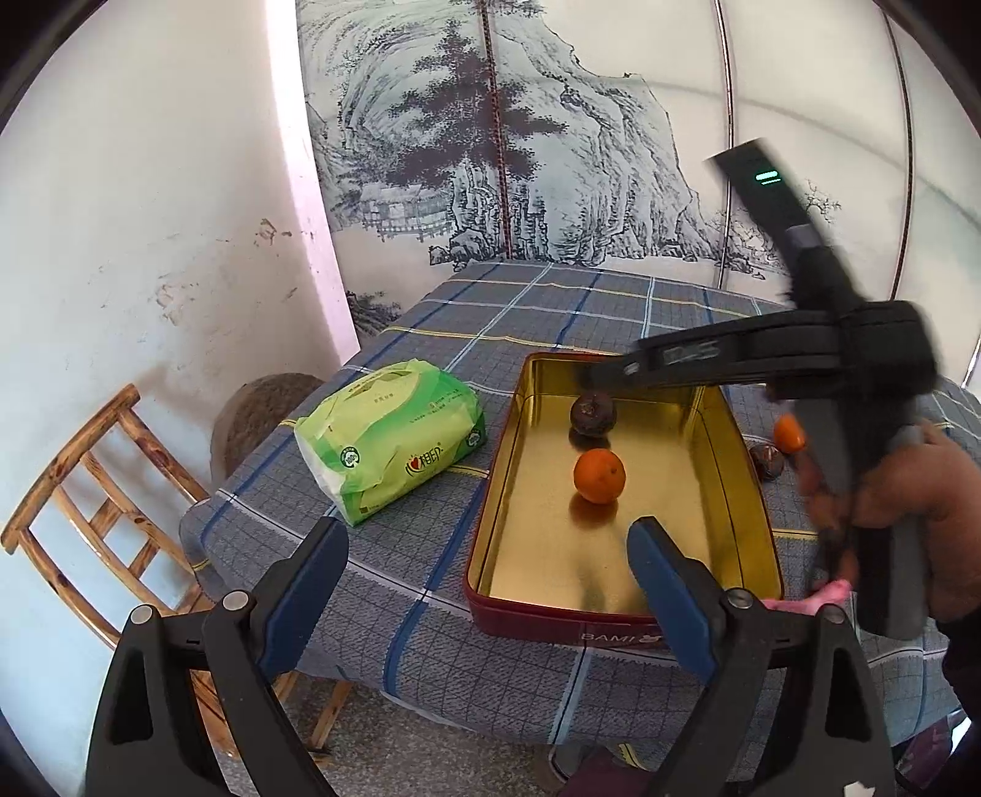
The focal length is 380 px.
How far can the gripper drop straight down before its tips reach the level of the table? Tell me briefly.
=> The tool tip's height over the table is 0.111 m.
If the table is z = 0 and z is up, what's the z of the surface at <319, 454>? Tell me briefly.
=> Relative to the table, the height of the surface at <319, 454> is 0.046 m.
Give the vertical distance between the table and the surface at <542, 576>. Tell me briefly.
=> Measured up from the table, the surface at <542, 576> is at 0.000 m.
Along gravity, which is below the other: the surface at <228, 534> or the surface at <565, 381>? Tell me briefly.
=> Of the surface at <228, 534> and the surface at <565, 381>, the surface at <228, 534> is lower.
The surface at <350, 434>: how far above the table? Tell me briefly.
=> Relative to the table, the height of the surface at <350, 434> is 0.054 m.
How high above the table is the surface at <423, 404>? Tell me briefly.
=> Measured up from the table, the surface at <423, 404> is at 0.053 m.
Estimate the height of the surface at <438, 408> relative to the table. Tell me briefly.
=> Measured up from the table, the surface at <438, 408> is at 0.048 m.
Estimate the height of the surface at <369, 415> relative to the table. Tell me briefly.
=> Relative to the table, the height of the surface at <369, 415> is 0.062 m.
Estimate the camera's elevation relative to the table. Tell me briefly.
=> The lens's height over the table is 0.220 m.
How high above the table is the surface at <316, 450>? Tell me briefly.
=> Measured up from the table, the surface at <316, 450> is at 0.048 m.
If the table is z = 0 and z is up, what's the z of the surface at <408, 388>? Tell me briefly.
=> The surface at <408, 388> is 0.060 m above the table.
